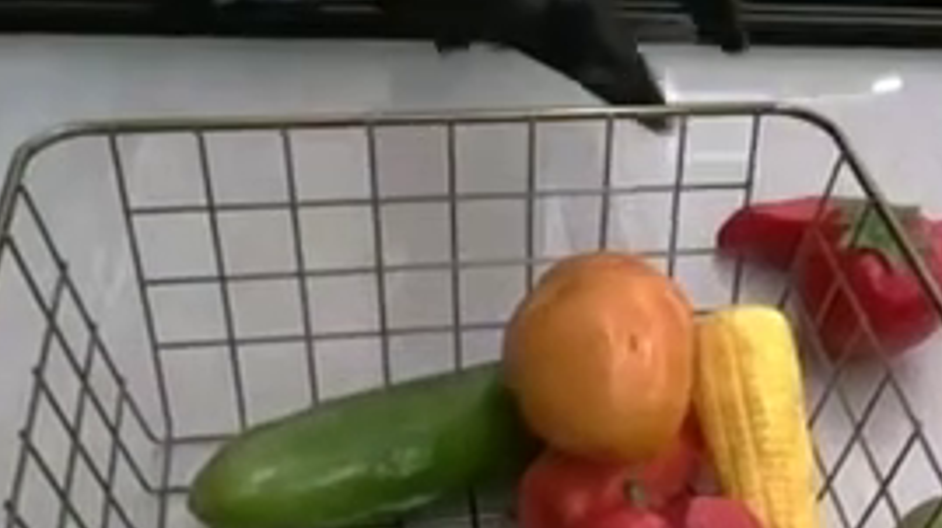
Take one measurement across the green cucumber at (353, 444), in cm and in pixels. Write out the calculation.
Actual span ≈ 4.7 cm
Edges: (341, 396), (375, 525)
Apparent span = sqrt((375 - 341)^2 + (525 - 396)^2) = 133 px
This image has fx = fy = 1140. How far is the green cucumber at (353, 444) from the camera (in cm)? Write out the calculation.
Distance from the camera = focal length * actual span / apparent span = 1140 * 4.7 / 133 = 40.3 cm
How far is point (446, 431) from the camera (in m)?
0.40
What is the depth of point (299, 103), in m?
0.61
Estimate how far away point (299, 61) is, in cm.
64.5
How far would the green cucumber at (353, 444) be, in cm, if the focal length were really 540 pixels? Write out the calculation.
Distance from the camera = focal length * actual span / apparent span = 540 * 4.7 / 133 = 19.1 cm
